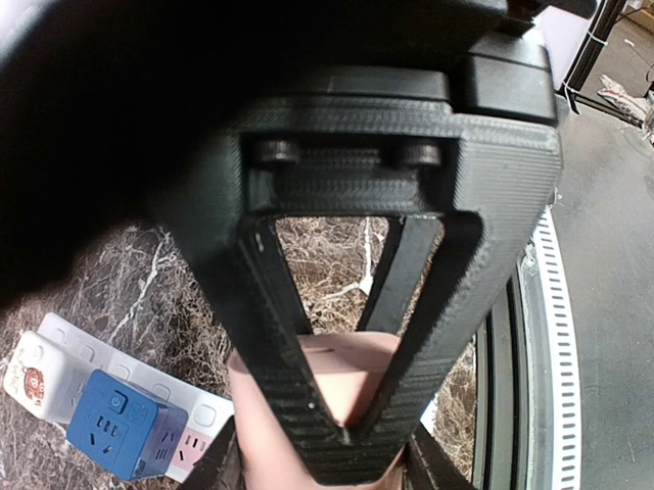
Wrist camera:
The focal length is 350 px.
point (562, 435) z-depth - 25 centimeters
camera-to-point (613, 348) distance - 29 centimeters
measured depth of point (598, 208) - 40 centimeters
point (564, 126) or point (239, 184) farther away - Point (564, 126)
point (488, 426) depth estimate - 26 centimeters
